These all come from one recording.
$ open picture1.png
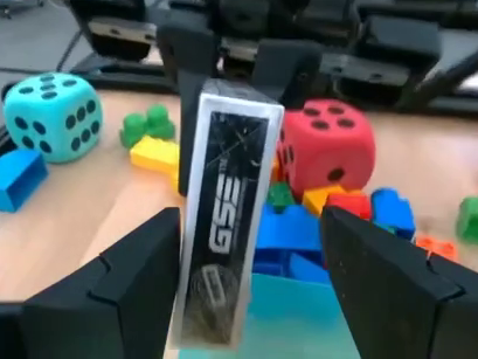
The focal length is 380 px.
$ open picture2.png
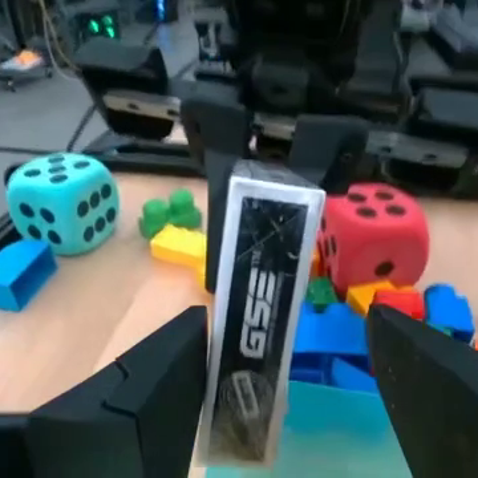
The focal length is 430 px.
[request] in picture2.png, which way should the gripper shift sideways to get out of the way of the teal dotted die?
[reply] right
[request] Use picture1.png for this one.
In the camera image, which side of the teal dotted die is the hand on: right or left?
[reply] right
